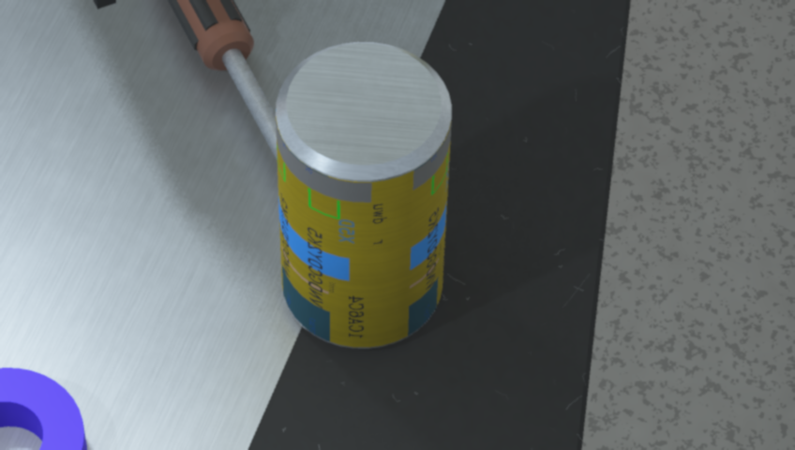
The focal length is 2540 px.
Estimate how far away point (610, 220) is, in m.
2.104
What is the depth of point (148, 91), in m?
1.107
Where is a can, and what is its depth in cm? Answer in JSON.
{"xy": [363, 192], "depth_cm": 94.0}
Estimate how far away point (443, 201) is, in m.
0.983
